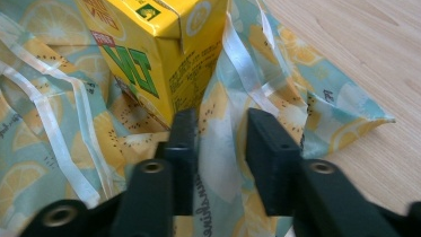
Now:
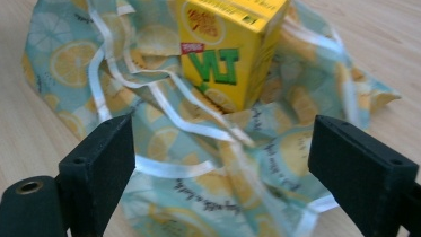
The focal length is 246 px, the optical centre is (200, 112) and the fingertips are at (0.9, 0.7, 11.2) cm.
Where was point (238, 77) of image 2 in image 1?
[157, 88]
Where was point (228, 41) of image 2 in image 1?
[131, 40]
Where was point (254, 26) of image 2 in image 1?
[152, 24]
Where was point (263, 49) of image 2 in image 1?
[191, 52]
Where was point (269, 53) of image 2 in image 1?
[211, 55]
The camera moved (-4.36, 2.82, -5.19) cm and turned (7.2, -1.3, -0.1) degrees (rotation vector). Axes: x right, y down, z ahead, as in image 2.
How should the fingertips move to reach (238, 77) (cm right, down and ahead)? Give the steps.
In image 1: (157, 88)
Lens distortion: small
Corrected for the turn = (157, 88) rotated by (-7.2, 1.3, 0.1) degrees = (163, 119)
Parallax in x = 163 - 238 = -75 px
Pixels from centre = 163 - 200 = -37 px
Depth = (focal length × move right - pixels from centre × move ahead) / parallax = (246 × (-4.36) - (-37) × (-5.19)) / (-75) = (-1072.56 - 192.03) / (-75) = -1264.59 / (-75) = 16.9 cm
Right of the camera = (x - centre x) × depth / focal length = (238 - 200) × 16.9 / 246 = 2.6 cm
Down from the camera = (y - centre y) × depth / focal length = (77 - 112) × 16.9 / 246 = -2.4 cm
Offset = (right, down, depth) - fingertips = (2.6, -2.4, 16.9) - (0.9, 0.7, 11.2) = (1.7, -3.1, 5.7) cm
Between the fingers? no
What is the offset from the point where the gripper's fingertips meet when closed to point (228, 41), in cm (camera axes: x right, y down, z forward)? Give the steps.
In image 1: (131, 40)
Lens distortion: small
Corrected for the turn = (131, 40) rotated by (-7.2, 1.3, 0.1) degrees = (139, 73)
Parallax in x = 139 - 228 = -89 px
Pixels from centre = 139 - 200 = -61 px
Depth = (focal length × move right - pixels from centre × move ahead) / parallax = (246 × (-4.36) - (-61) × (-5.19)) / (-89) = (-1072.56 - 316.59) / (-89) = -1389.15 / (-89) = 15.6 cm
Right of the camera = (x - centre x) × depth / focal length = (228 - 200) × 15.6 / 246 = 1.8 cm
Down from the camera = (y - centre y) × depth / focal length = (41 - 112) × 15.6 / 246 = -4.5 cm
Offset = (right, down, depth) - fingertips = (1.8, -4.5, 15.6) - (0.9, 0.7, 11.2) = (0.9, -5.2, 4.4) cm
Between the fingers? no
